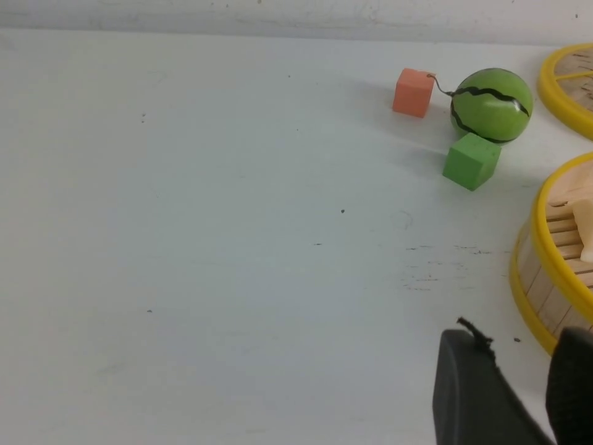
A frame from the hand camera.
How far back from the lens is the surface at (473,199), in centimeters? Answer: Approx. 51.1 centimeters
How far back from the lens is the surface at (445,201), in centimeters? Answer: Approx. 50.7 centimeters
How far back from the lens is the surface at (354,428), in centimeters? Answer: Approx. 35.0 centimeters
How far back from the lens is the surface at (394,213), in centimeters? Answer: Approx. 49.4 centimeters
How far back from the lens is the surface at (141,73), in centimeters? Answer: Approx. 65.2 centimeters
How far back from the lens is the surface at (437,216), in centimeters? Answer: Approx. 49.3 centimeters
